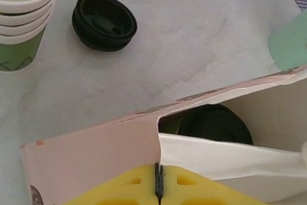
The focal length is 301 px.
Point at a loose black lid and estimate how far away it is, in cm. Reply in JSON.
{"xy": [105, 20], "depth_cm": 43.1}
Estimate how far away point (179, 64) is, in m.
0.475
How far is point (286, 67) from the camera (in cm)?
56.1
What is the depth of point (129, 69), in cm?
43.4
